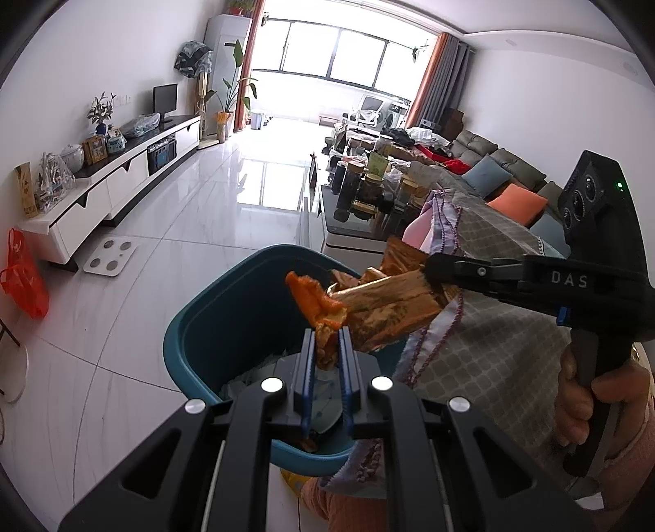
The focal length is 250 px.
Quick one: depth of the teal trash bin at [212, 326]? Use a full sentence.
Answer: The distance between the lens and the teal trash bin at [212, 326] is 24.8 cm.
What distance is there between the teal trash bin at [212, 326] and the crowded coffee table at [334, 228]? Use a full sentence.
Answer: Taking depth into account, the teal trash bin at [212, 326] and the crowded coffee table at [334, 228] are 65.7 cm apart.
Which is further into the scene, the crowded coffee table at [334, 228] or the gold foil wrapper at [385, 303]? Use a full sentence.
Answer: Between the crowded coffee table at [334, 228] and the gold foil wrapper at [385, 303], the object deeper in the scene is the crowded coffee table.
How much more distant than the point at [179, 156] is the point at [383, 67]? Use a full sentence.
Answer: Behind the point at [179, 156], at a greater camera distance, sits the point at [383, 67], by 158.9 cm.
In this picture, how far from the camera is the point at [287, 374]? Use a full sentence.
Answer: The distance between the lens and the point at [287, 374] is 8.7 cm.
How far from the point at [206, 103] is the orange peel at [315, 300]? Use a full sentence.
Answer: A string stretched from the orange peel at [315, 300] to the point at [206, 103] would measure 314.1 cm.
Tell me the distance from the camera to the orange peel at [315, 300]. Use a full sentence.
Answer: The orange peel at [315, 300] has a depth from the camera of 13.5 cm.
